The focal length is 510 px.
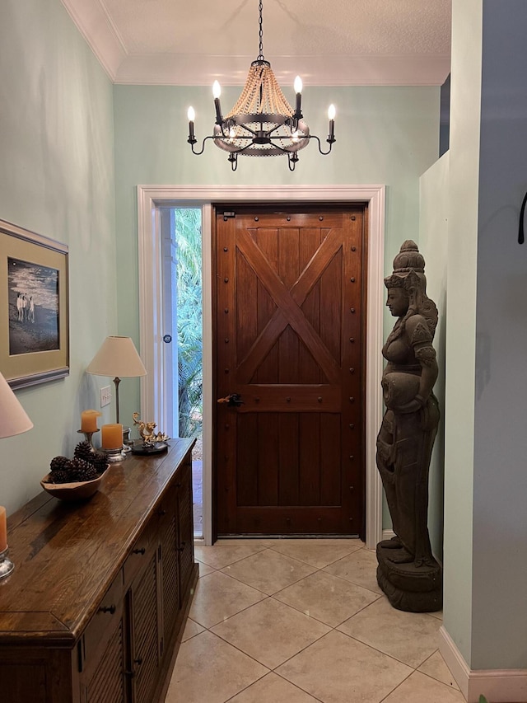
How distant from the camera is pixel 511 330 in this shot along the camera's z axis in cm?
191

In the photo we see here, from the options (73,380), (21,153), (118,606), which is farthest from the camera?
(73,380)

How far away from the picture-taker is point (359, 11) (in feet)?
8.52

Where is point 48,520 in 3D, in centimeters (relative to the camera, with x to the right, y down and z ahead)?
(-69, 55, 165)

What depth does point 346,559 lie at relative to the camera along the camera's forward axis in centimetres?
313

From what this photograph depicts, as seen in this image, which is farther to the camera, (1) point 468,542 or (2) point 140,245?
(2) point 140,245

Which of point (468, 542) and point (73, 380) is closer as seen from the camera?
point (468, 542)

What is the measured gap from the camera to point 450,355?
2166 mm

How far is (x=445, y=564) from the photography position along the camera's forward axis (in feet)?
7.36

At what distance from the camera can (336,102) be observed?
3141mm

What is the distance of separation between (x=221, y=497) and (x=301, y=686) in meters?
1.48

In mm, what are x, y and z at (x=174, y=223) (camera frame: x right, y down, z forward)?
(-740, -1057, 4230)

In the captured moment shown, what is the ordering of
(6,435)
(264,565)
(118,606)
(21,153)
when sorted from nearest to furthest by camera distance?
(6,435), (118,606), (21,153), (264,565)

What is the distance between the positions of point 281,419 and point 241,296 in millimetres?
848

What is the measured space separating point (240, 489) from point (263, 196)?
6.20 ft

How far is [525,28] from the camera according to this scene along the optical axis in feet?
6.05

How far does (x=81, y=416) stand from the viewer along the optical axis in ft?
8.00

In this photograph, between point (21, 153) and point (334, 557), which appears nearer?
point (21, 153)

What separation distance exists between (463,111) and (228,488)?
99.1 inches

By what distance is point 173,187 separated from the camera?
313 centimetres

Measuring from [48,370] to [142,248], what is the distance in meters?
1.30

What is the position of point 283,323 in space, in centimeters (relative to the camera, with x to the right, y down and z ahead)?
(13, -18, 331)

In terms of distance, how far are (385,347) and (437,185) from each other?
96cm
